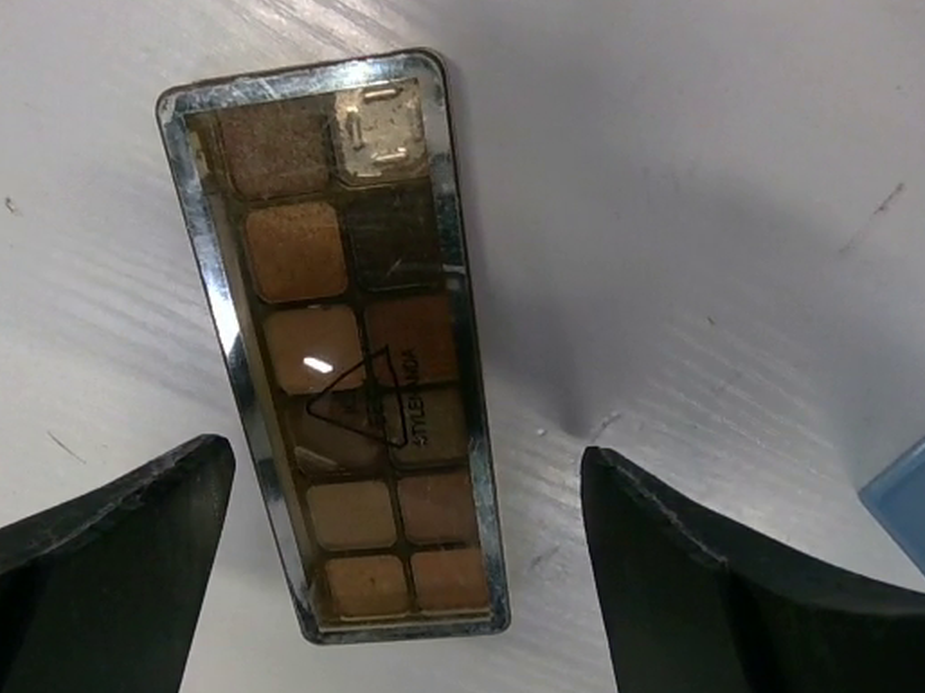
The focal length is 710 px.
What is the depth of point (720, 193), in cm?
13.5
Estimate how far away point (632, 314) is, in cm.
14.6
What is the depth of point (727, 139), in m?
0.131
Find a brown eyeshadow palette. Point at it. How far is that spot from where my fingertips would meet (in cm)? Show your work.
Where the fingertips would meet: at (401, 458), depth ≈ 14.9 cm
Brown eyeshadow palette: at (348, 355), depth ≈ 14.8 cm
Forward = object depth − fingertip depth = 14.8 − 14.9 = -0.1 cm
Right of the fingertips ≈ -1.1 cm
Down from the fingertips ≈ -2.2 cm
Distance = √(forward² + right² + down²) = √((-0.1)² + (-1.1)² + (-2.2)²) = 2.5 cm
